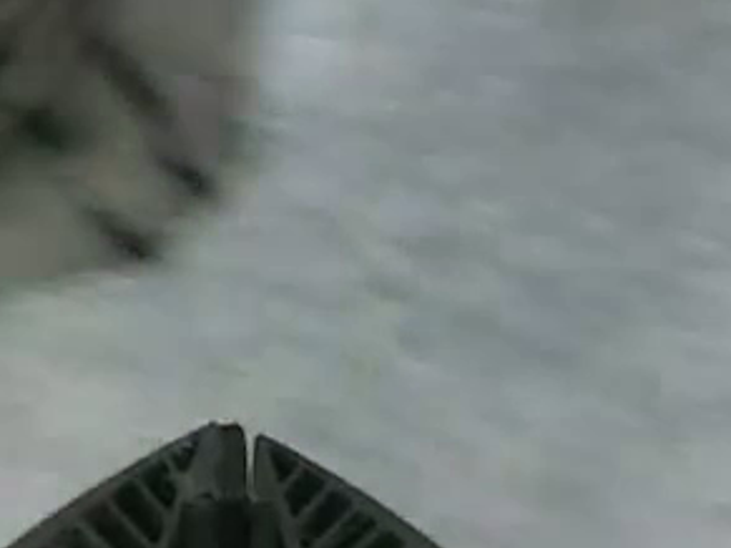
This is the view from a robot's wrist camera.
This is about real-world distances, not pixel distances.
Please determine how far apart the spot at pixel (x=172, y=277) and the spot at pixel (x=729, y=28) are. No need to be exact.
~14 cm
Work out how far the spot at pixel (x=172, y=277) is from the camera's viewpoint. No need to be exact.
~25 cm
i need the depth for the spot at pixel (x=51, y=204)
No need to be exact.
~24 cm
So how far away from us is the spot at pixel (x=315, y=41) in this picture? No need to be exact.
~25 cm
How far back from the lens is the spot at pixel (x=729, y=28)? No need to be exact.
~26 cm
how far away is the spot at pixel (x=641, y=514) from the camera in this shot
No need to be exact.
~27 cm
